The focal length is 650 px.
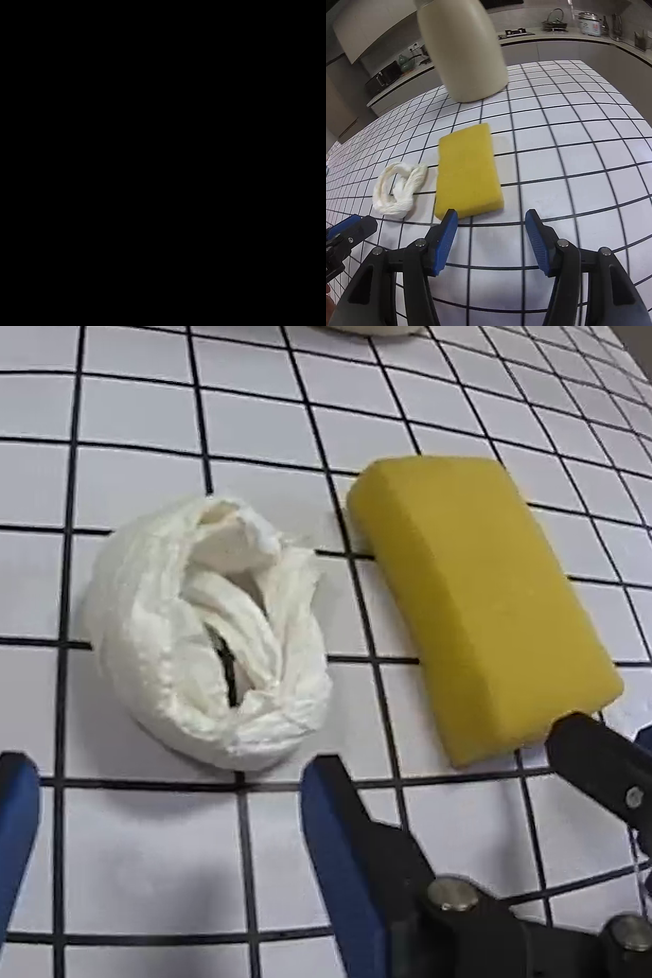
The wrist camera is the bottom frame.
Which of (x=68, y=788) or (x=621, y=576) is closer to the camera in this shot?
(x=68, y=788)

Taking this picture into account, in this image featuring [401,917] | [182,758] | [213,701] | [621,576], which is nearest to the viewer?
[401,917]

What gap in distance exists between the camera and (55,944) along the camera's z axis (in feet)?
0.413

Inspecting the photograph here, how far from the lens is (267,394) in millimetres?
242

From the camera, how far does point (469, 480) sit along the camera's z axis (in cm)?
21.7

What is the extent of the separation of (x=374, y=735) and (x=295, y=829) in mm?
37

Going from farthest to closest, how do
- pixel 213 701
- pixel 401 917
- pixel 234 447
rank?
pixel 234 447, pixel 213 701, pixel 401 917

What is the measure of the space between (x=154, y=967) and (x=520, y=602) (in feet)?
0.481

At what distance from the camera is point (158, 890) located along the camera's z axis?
0.141 metres

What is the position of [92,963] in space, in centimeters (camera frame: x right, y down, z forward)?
(-4.8, 7.2, 12.7)

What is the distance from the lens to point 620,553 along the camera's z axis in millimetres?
279

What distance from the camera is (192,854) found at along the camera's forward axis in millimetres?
148

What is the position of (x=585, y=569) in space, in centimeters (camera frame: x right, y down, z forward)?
(11.3, -3.2, 26.1)

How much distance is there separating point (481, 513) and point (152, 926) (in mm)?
160

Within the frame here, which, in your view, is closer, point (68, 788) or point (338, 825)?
point (338, 825)

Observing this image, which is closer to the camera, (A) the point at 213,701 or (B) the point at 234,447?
(A) the point at 213,701

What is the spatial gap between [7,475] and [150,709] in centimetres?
10.3

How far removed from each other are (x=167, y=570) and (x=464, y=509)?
0.363ft

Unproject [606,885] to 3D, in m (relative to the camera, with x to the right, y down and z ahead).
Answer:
(0.095, 0.076, 0.189)

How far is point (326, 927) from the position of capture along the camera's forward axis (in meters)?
0.152

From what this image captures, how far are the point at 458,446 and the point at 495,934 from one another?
0.231 meters

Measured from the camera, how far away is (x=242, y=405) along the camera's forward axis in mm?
233

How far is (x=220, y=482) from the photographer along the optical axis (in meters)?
0.209
